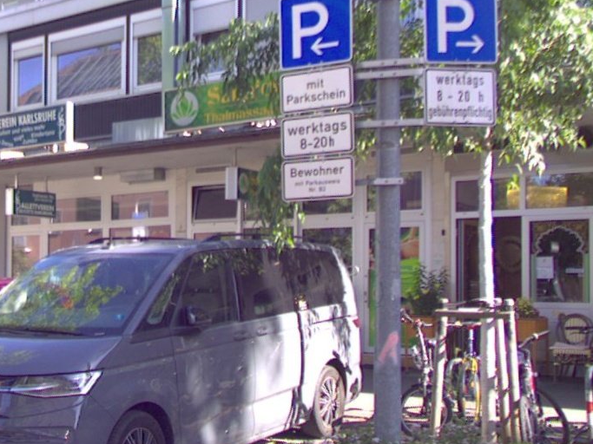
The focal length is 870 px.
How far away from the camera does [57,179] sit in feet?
56.6

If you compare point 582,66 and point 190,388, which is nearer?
point 190,388

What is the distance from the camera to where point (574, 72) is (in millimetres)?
7841

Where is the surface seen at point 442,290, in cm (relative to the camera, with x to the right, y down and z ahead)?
(201, 98, 1328)

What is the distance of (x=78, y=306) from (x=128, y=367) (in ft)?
3.21

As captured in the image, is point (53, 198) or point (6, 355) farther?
point (53, 198)

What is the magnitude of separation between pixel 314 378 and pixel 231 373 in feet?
5.03

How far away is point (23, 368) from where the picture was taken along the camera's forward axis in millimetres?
5171

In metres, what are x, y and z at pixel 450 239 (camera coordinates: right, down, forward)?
(2.22, 0.27, 13.97)

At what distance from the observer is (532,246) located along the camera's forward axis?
13460mm

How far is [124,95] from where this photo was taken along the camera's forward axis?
16938 millimetres

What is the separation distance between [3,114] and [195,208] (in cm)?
547

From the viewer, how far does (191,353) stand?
621cm

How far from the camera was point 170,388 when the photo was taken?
19.3 ft

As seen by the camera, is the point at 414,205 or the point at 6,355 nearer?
the point at 6,355

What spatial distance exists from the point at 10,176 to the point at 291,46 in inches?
491

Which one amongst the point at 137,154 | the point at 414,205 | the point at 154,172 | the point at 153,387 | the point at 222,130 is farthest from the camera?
the point at 414,205

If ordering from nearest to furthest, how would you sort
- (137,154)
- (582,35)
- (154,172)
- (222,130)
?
(582,35) < (222,130) < (137,154) < (154,172)

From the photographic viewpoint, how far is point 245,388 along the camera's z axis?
685 cm

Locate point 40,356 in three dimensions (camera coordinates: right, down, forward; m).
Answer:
(-1.62, 0.84, 5.33)

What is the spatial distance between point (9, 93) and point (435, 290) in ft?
33.7

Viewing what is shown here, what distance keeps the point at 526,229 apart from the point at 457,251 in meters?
1.02

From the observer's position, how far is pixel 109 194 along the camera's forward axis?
17.0 meters
